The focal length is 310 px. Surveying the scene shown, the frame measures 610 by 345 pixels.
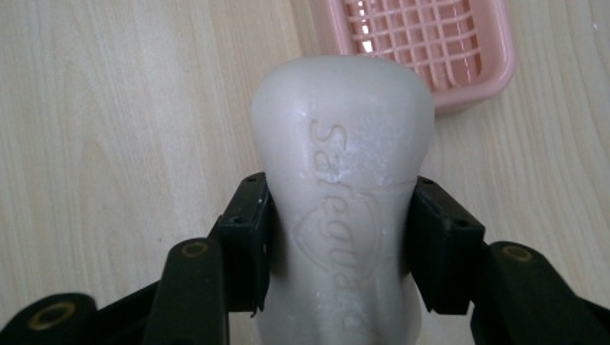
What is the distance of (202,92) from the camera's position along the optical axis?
0.565 ft

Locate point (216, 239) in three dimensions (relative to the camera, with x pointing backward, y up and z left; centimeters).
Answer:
(-6.5, -1.4, 1.8)

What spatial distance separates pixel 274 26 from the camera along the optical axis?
0.574ft

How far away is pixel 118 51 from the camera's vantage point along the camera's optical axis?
171 mm

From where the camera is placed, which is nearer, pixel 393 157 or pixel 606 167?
pixel 393 157

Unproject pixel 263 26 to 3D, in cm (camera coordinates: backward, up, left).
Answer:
(-17.5, 8.2, 2.3)

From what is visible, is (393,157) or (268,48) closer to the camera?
(393,157)

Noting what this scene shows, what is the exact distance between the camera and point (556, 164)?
0.183 metres

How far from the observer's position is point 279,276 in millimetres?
74

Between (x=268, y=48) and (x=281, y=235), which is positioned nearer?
(x=281, y=235)

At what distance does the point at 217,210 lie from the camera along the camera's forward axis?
6.74 inches

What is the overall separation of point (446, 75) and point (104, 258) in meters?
0.206

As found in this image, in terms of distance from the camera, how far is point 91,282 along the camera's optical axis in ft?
0.549

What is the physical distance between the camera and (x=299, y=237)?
67mm

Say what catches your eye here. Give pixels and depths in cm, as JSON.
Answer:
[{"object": "white soap bar", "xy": [344, 209], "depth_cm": 6.5}]

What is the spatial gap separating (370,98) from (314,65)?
0.015 meters

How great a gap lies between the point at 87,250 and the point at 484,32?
0.237 metres
